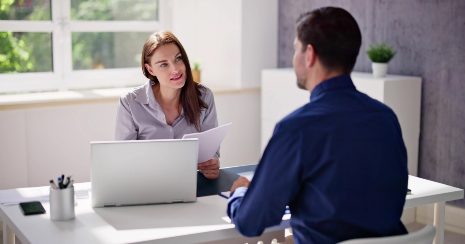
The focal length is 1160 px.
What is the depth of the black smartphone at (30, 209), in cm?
394.3
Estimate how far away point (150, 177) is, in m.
3.96
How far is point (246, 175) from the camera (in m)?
4.39
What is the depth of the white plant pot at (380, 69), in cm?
579.9
